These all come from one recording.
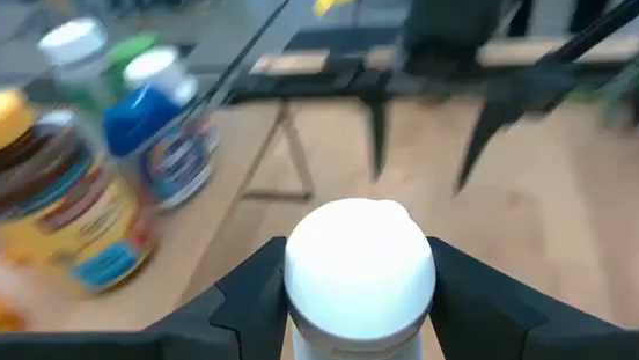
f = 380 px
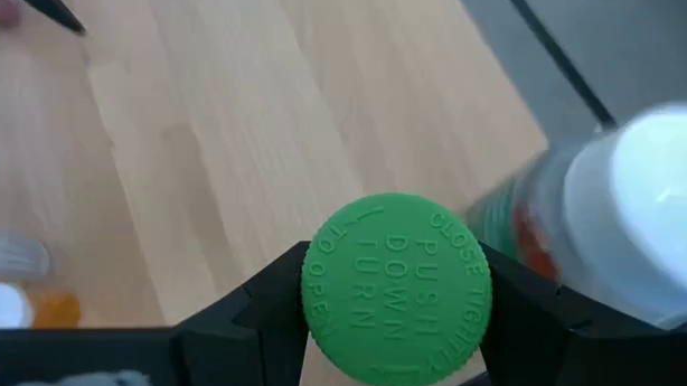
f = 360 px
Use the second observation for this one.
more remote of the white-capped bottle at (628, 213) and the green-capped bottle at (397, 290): the white-capped bottle
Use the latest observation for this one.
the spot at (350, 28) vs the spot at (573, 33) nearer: the spot at (350, 28)
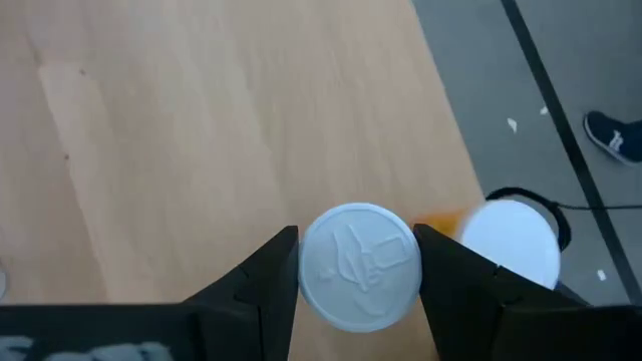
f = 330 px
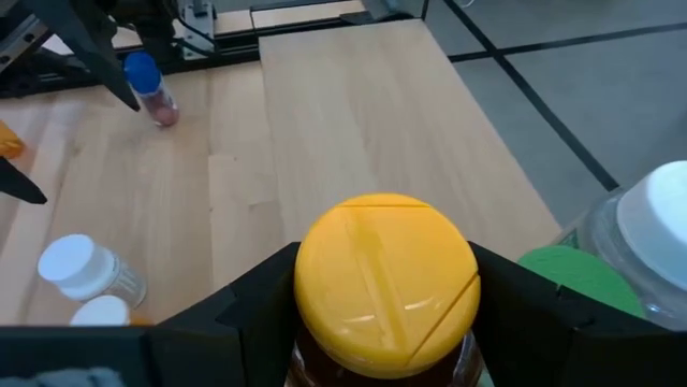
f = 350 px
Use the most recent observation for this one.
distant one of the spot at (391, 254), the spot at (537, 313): the spot at (391, 254)
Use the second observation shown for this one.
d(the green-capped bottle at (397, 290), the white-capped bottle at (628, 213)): 7.4 centimeters
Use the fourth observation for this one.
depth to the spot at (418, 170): 27.4 centimeters
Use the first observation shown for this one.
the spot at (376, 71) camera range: 30.5 centimeters
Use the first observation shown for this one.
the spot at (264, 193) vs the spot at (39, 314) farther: the spot at (264, 193)
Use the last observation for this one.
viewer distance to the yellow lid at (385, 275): 8.3 centimeters
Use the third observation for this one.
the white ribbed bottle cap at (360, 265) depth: 9.2 centimeters
